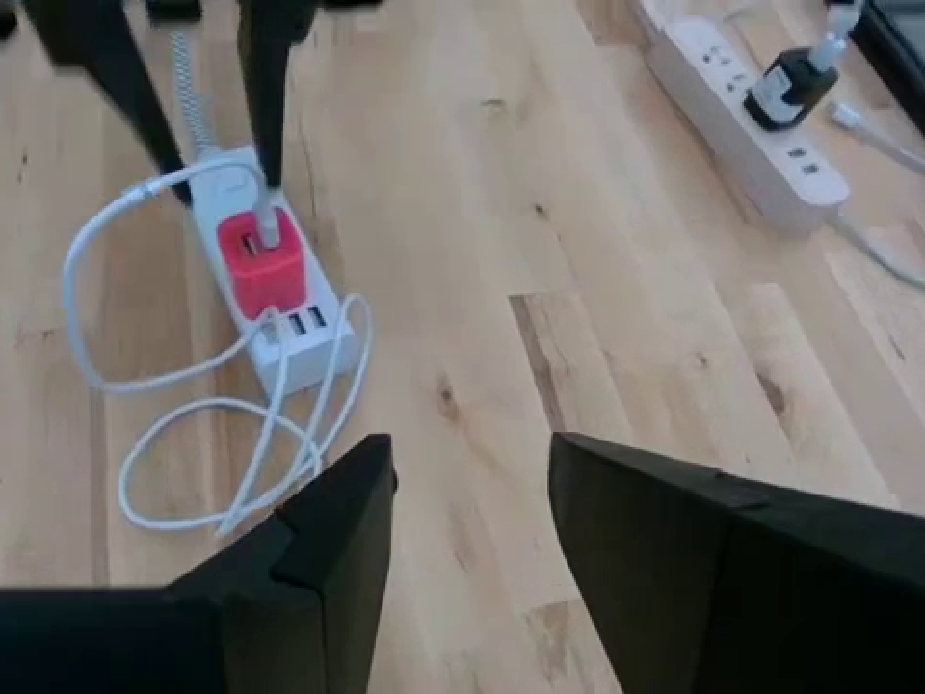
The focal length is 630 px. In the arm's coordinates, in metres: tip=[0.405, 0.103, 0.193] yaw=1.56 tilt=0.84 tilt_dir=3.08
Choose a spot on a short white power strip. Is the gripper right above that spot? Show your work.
Short white power strip: pixel (794, 184)
Going straight down, the gripper lands at: (409, 590)
Error right in the image ≈ 0.237 m
Error up in the image ≈ 0.236 m
Image right, in the arm's axes = (cos(yaw), sin(yaw)) = (cos(1.56), sin(1.56)) = (0.011, 1.000)
Image up, in the arm's axes = (-sin(yaw), cos(yaw)) = (-1.000, 0.011)
Move = error right * image right + error up * image up = 0.237 * (0.011, 1.000) + 0.236 * (-1.000, 0.011) = (-0.233, 0.240) m
New position = tip + move = (0.405, 0.103) + (-0.233, 0.240) = (0.172, 0.343) m
Distance to move = sqrt((-0.233)^2 + 0.240^2) = 0.334 m
Lined up (within 0.02 m)? 0.334 >= 0.02, so no
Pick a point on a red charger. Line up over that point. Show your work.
Red charger: pixel (266, 268)
Going straight down, the gripper lands at: (409, 590)
Error right in the image ≈ -0.067 m
Error up in the image ≈ 0.122 m
Image right, in the arm's axes = (cos(yaw), sin(yaw)) = (cos(1.56), sin(1.56)) = (0.011, 1.000)
Image up, in the arm's axes = (-sin(yaw), cos(yaw)) = (-1.000, 0.011)
Move = error right * image right + error up * image up = -0.067 * (0.011, 1.000) + 0.122 * (-1.000, 0.011) = (-0.123, -0.066) m
New position = tip + move = (0.405, 0.103) + (-0.123, -0.066) = (0.282, 0.037) m
Distance to move = sqrt((-0.123)^2 + (-0.066)^2) = 0.140 m
Lined up already (within 0.02 m)? 0.140 >= 0.02, so no
